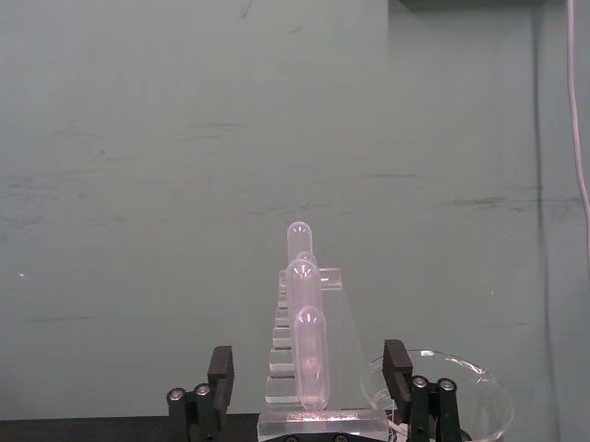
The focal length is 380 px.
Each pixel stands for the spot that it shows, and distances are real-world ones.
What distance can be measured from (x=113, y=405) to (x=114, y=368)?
8.7 cm

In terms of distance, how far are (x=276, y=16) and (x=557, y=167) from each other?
49.7cm

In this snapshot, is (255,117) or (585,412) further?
(585,412)

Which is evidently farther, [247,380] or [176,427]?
[247,380]

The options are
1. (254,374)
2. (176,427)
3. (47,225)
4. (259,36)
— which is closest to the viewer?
(176,427)

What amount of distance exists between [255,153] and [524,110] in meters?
0.42

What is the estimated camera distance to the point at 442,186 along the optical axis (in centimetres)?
60.4

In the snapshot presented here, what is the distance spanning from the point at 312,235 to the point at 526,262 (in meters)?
0.37

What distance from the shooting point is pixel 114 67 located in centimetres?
55.8

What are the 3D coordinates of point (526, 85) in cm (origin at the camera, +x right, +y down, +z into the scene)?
(35.1, -20.5, 57.5)

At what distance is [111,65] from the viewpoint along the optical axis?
55.8cm

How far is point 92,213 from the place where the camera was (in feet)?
2.02

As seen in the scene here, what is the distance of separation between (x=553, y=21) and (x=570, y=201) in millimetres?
277

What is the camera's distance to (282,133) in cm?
58.1

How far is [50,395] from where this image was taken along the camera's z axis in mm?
709

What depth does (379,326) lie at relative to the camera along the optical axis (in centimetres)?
66.7

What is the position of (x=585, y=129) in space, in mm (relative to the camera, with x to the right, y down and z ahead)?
(453, -143, 588)

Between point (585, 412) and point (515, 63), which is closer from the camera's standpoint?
point (515, 63)

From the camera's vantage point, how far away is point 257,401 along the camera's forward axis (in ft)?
2.37

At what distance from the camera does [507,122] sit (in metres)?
0.58

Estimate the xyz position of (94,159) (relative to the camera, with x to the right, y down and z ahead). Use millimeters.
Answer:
(-316, -98, 592)

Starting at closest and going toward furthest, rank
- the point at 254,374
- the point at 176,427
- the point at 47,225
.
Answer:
1. the point at 176,427
2. the point at 47,225
3. the point at 254,374

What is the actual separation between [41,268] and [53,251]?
0.134ft
